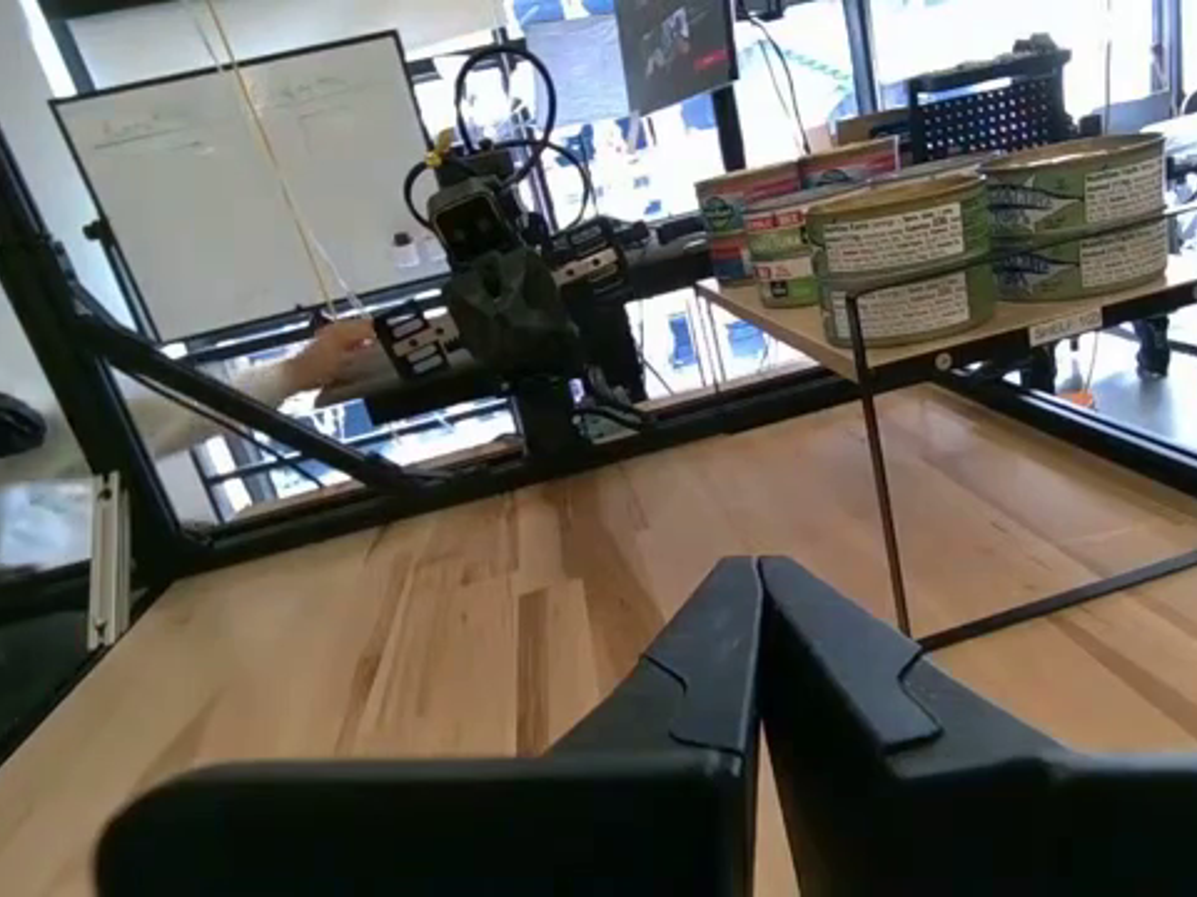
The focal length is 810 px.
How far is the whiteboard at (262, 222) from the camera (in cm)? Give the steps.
Real span ≈ 86.1 cm
Endpoints: (226, 70), (284, 309)
Span in the image = √((284 − 226)² + (309 − 70)²) = 246 px
Distance = focal length × real span / span in the image = 810 × 86.1 / 246 = 283.5 cm
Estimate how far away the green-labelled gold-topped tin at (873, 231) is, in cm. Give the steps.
Real span ≈ 7.7 cm
Endpoints: (812, 244), (986, 209)
Span in the image = √((986 − 812)² + (244 − 209)²) = 177 px
Distance = focal length × real span / span in the image = 810 × 7.7 / 177 = 35.2 cm
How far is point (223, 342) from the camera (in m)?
3.08
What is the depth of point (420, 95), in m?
3.11
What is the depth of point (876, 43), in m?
2.86
